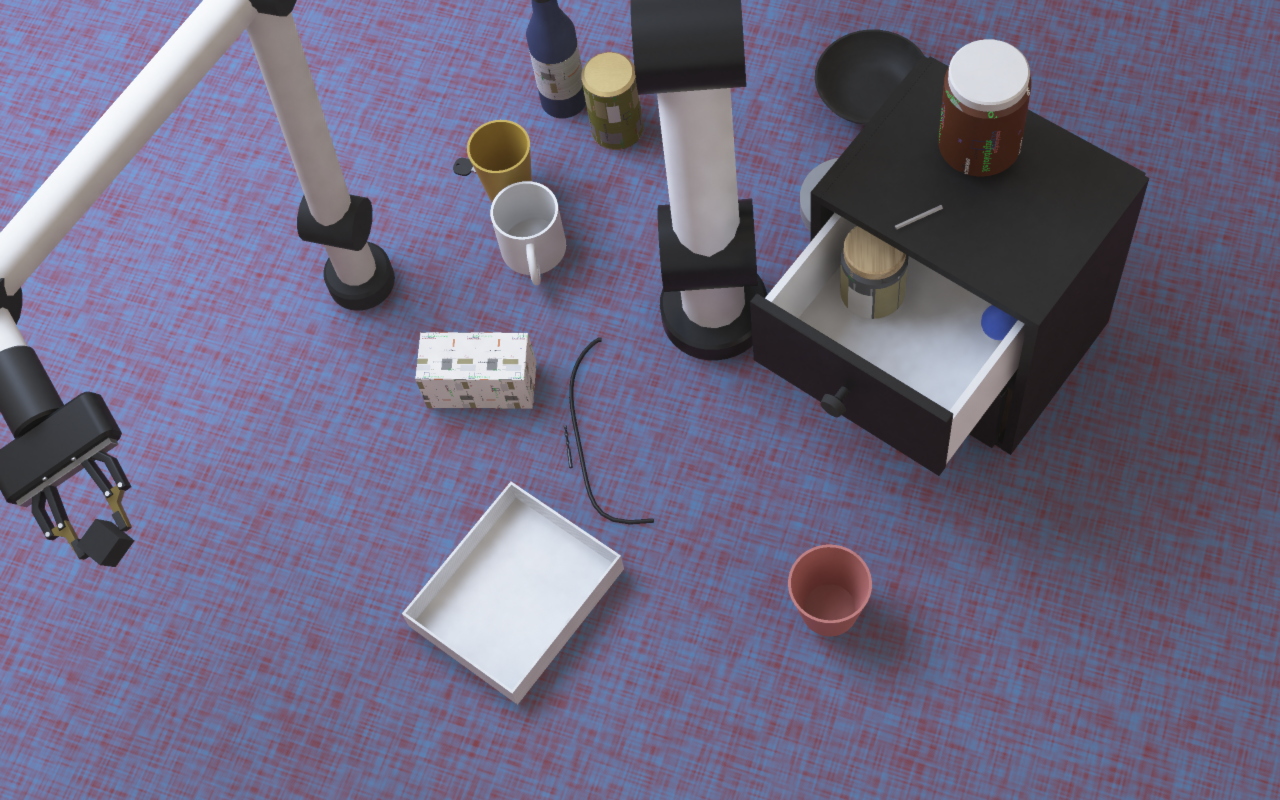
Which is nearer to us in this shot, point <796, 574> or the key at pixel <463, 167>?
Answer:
point <796, 574>
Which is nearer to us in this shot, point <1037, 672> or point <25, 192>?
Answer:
point <1037, 672>
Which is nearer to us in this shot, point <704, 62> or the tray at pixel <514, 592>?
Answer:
point <704, 62>
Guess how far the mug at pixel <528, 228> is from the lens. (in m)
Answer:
2.35 metres
